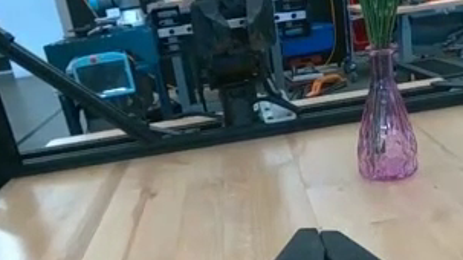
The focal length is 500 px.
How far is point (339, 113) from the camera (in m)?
0.770
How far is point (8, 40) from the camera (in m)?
0.681
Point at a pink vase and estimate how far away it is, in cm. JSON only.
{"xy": [387, 138], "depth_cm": 54.9}
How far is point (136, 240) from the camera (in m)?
0.511
